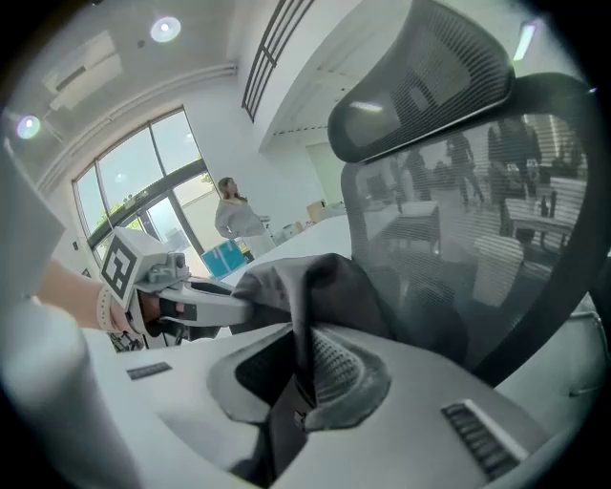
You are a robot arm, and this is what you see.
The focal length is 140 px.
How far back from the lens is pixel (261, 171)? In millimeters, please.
About 2868 mm

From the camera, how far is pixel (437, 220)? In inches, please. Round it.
About 7 in

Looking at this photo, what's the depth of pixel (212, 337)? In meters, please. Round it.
About 0.17 m

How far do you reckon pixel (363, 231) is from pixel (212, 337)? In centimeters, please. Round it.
About 39 cm

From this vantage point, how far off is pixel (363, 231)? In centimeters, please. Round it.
About 37 cm

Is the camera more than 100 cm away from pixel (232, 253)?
Yes

